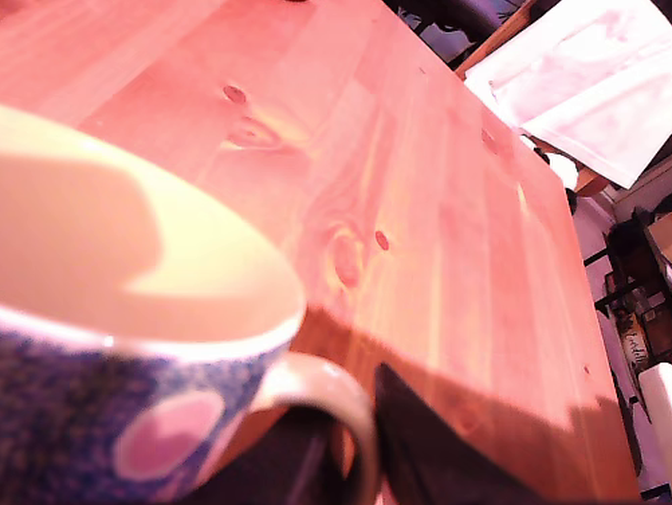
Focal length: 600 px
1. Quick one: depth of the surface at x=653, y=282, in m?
2.378m
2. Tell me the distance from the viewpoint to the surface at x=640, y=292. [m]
2.428m
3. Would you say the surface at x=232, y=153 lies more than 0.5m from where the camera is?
No
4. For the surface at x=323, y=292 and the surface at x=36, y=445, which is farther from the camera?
The surface at x=323, y=292
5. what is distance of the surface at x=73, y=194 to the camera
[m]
0.125m
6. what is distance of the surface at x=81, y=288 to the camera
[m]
0.127m
